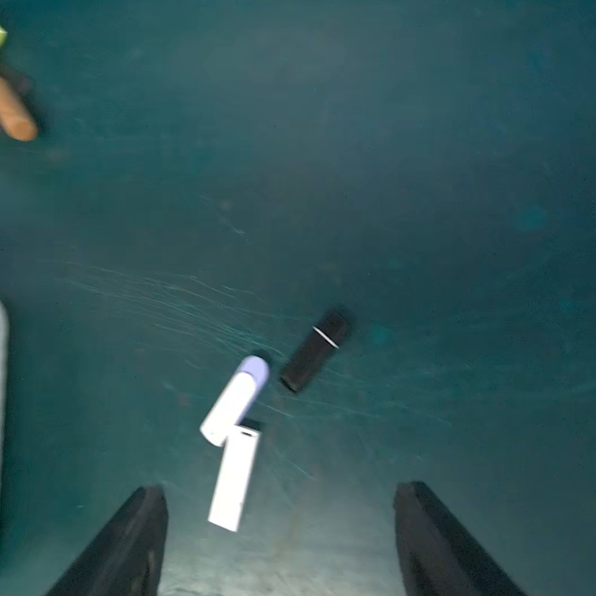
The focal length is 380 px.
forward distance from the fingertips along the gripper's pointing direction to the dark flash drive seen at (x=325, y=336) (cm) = 16
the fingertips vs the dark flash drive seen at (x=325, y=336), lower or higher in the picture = lower
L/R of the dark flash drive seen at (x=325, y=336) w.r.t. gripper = right
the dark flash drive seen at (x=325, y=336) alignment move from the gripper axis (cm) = 4 right / 5 down
